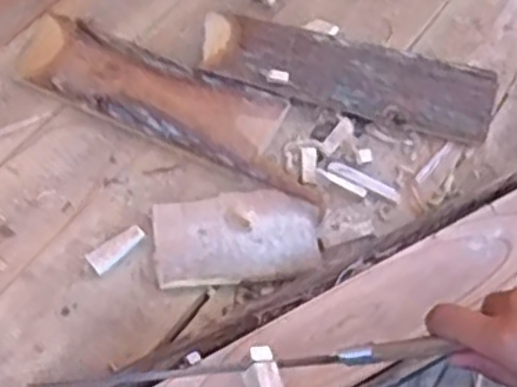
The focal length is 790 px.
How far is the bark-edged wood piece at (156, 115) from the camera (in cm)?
68.5
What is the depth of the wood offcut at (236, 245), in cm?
60.0
